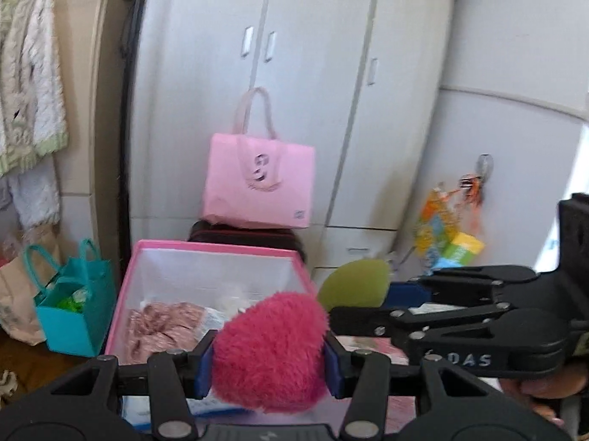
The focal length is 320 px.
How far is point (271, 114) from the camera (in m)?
0.913
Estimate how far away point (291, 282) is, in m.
0.413
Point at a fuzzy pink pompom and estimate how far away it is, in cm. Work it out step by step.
Location: (268, 366)
Endpoints: (214, 350), (322, 353)
Size in pixels = √((322 − 214)² + (353 − 350)²) = 108 px
Actual size ≈ 4.4 cm
Distance = focal length × actual size ÷ size in pixels = 320 × 4.4 ÷ 108 = 13.0 cm
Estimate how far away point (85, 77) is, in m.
0.788
